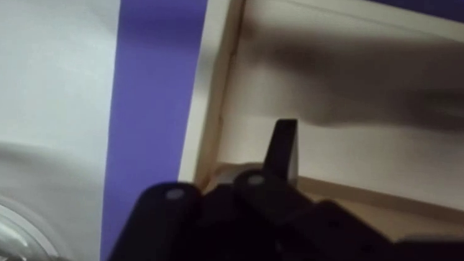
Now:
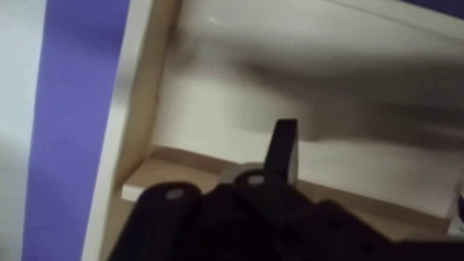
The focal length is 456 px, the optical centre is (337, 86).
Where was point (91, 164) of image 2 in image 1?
hidden
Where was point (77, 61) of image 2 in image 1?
[146, 89]
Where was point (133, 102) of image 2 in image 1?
[205, 125]
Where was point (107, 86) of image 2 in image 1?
[173, 111]
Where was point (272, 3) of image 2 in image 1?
[323, 26]
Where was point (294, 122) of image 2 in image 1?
on the gripper
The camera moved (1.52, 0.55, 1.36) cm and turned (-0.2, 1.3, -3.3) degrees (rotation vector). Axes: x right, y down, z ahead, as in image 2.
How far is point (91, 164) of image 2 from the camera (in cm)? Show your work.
In image 1: hidden, so can't triangulate
Depth: about 18.3 cm
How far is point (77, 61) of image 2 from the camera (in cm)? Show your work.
In image 1: (146, 89)
Lens distortion: small
Corrected for the turn = (146, 89) rotated by (0.2, -1.3, 3.3) degrees = (134, 76)
Shift in x = 134 - 77 = 57 px
Pixels from centre = 134 - 337 = -203 px
Depth = (focal length * move right - pixels from centre * move ahead) / shift = (456 * 1.52 - (-203) * 1.36) / 57 = (693.12 - (-276.08)) / 57 = 969.2 / 57 = 17.0 cm
